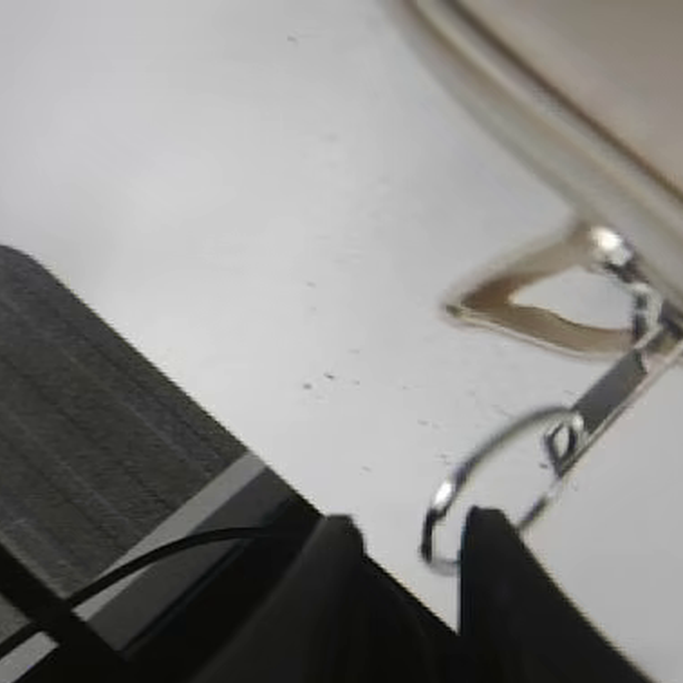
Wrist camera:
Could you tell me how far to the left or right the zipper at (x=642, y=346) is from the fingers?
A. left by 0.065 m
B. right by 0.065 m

B.

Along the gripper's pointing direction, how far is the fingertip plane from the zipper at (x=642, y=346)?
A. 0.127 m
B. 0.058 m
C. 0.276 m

A.

